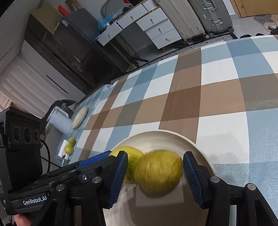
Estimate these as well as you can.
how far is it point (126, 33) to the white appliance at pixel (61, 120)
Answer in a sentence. The distance from point (126, 33) to the white appliance at pixel (61, 120) is 169.3 cm.
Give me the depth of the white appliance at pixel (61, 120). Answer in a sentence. The picture puts the white appliance at pixel (61, 120) at a depth of 100.2 cm.
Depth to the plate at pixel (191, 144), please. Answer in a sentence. The distance between the lens and the plate at pixel (191, 144) is 12.2 cm.
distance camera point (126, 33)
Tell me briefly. The camera's distance to point (126, 33) comes out to 187.5 cm.
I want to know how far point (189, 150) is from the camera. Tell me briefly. The picture puts point (189, 150) at a depth of 13.0 cm.
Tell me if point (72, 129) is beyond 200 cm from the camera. No
